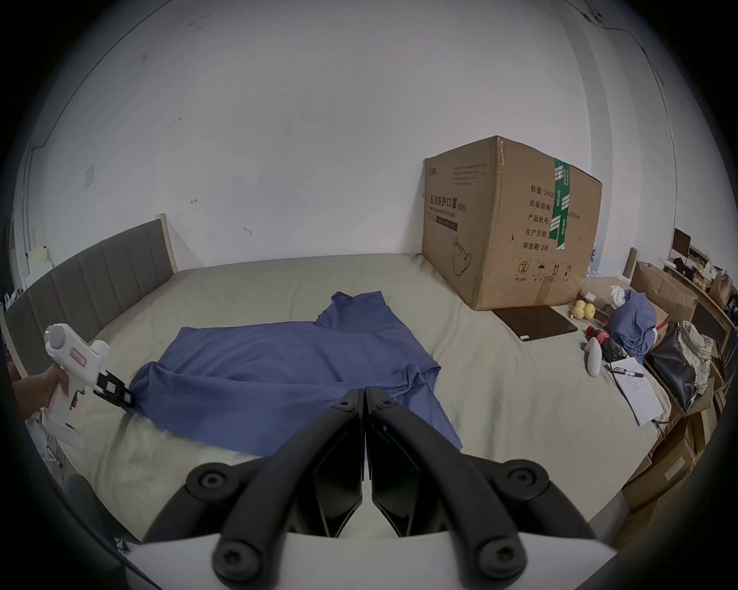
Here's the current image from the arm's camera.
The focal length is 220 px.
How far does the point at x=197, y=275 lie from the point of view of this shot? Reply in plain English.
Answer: It's about 898 millimeters away.
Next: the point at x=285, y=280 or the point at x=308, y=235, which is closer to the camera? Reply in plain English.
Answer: The point at x=285, y=280 is the nearer one.
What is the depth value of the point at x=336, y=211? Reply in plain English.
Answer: It's 1003 millimeters away.
